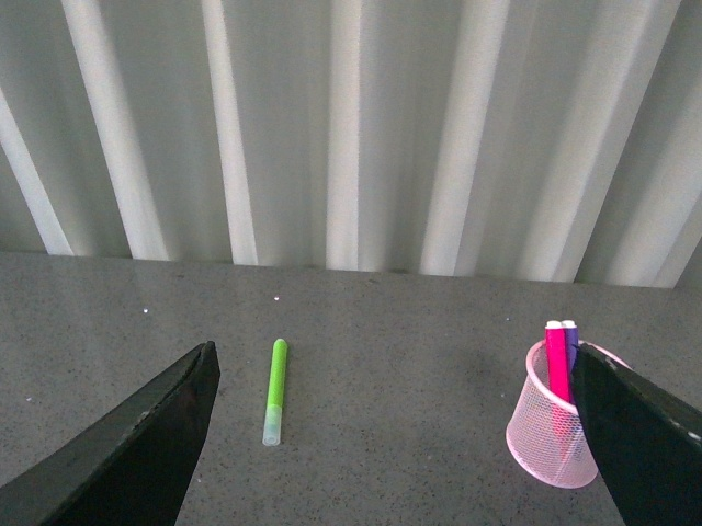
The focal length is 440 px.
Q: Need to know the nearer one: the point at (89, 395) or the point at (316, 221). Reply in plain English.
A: the point at (89, 395)
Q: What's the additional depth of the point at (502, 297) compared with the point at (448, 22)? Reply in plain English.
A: The point at (502, 297) is 12.1 cm farther back.
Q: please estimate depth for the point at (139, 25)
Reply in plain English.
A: Roughly 51.4 cm from the viewpoint.
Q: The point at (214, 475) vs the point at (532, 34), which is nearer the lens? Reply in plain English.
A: It looks like the point at (214, 475) is nearer.
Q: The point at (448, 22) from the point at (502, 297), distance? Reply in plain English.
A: About 36.5 cm.
